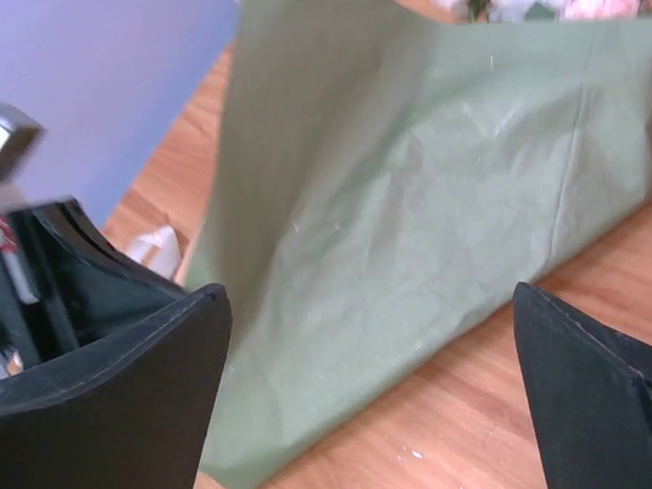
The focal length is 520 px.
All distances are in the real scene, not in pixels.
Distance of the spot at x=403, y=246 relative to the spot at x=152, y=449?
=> Close to 0.313 m.
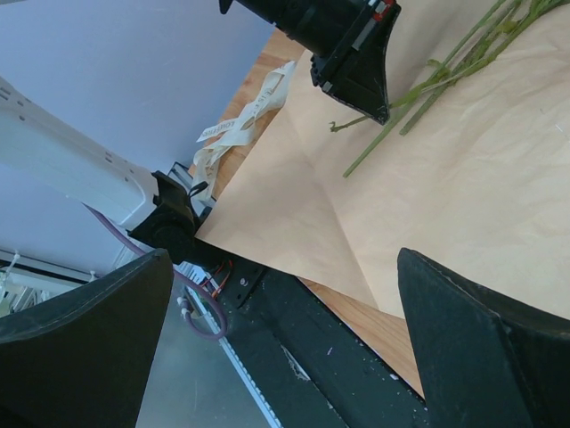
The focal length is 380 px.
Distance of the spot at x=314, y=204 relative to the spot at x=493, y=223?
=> Close to 0.204 m.
